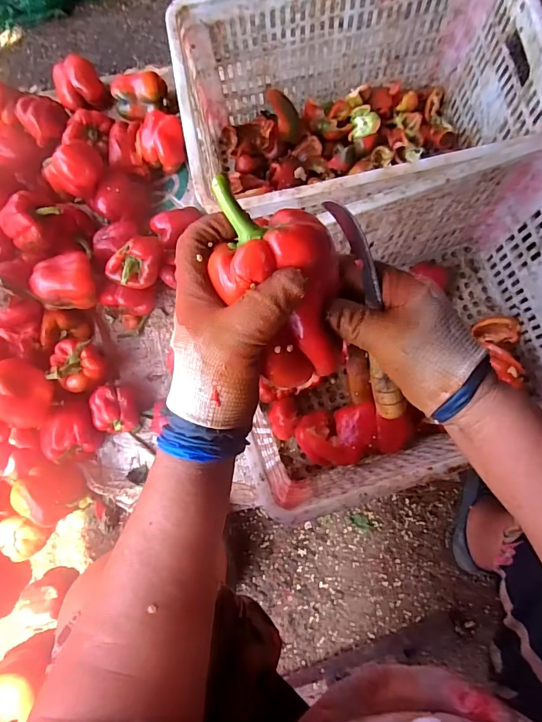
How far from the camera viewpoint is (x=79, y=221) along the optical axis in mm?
819

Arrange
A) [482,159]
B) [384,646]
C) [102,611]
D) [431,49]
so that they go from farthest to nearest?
[431,49] > [384,646] > [482,159] > [102,611]

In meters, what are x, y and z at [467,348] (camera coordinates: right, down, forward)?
(0.130, -0.008, 0.283)

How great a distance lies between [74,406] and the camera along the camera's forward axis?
2.542ft

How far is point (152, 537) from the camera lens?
0.27 meters

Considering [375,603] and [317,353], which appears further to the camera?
[375,603]

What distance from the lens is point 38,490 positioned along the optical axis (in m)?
0.74

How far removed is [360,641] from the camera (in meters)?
0.72

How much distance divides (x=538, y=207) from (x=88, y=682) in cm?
73.3

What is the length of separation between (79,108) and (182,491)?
2.835ft

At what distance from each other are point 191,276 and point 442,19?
0.79 m

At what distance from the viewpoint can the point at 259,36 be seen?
27.65 inches

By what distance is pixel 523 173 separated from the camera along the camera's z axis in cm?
60.5

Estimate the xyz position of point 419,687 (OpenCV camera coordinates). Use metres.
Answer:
(0.128, 0.282, 0.371)

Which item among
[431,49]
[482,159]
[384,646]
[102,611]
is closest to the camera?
[102,611]

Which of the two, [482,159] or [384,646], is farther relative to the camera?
[384,646]

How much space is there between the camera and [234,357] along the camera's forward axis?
25.7 centimetres

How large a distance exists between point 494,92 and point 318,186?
396 mm

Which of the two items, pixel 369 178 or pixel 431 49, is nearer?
pixel 369 178

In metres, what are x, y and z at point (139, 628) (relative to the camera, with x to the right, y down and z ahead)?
(-0.078, 0.159, 0.255)

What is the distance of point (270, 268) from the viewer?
26.1 cm

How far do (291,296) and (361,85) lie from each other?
2.449ft

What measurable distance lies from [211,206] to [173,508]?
0.43 metres
